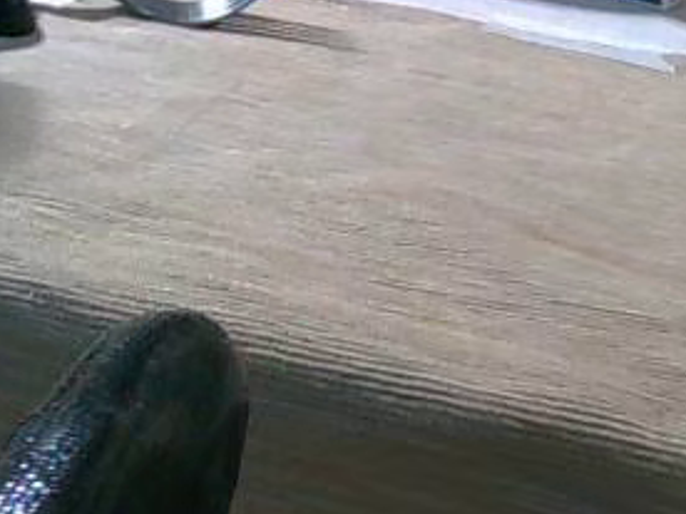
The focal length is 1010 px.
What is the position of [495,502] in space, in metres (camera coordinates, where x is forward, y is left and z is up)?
(0.166, -0.026, -0.041)

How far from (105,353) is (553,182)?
173 millimetres

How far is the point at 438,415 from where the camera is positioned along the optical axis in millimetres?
165

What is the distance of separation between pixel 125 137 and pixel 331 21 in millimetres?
130

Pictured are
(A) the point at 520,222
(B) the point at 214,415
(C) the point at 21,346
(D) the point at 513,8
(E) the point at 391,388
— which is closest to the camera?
(B) the point at 214,415

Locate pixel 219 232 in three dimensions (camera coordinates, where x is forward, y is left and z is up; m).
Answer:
(0.207, 0.024, 0.005)

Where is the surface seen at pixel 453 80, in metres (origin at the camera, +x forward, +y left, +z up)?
(0.310, -0.034, 0.054)

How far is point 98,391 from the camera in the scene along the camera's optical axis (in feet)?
0.267

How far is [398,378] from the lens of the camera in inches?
6.60

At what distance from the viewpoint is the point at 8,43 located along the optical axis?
303 mm

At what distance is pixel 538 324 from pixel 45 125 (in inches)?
5.21

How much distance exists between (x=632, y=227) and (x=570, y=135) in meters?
0.059

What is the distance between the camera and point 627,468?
0.509ft

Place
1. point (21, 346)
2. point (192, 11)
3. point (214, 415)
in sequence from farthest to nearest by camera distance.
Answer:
1. point (192, 11)
2. point (21, 346)
3. point (214, 415)

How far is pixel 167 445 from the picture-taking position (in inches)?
3.16

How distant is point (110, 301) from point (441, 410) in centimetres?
6.1

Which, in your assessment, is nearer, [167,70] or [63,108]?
[63,108]

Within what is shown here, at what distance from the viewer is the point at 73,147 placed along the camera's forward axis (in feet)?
0.787

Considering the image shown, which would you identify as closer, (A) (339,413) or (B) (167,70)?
(A) (339,413)

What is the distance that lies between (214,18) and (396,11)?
2.87 inches

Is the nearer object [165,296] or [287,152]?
[165,296]

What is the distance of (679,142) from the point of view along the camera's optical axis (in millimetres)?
278

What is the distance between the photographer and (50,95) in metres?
0.268
